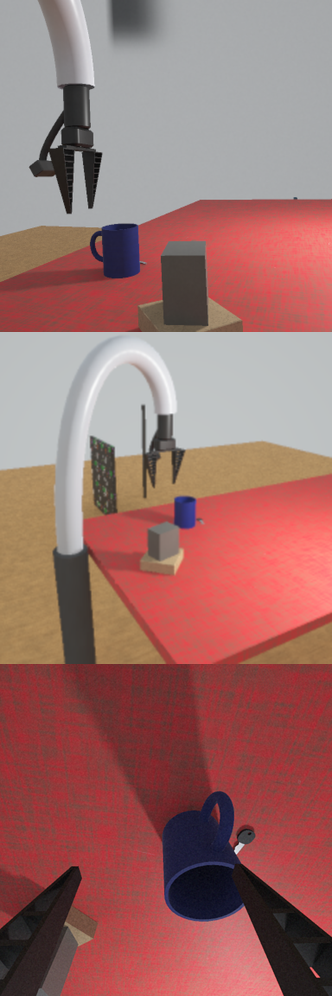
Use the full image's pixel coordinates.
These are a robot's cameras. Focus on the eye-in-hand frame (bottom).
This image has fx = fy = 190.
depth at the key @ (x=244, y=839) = 225 mm.
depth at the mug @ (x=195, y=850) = 147 mm.
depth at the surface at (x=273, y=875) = 261 mm.
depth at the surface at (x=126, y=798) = 197 mm.
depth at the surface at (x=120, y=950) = 349 mm.
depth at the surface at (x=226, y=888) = 181 mm.
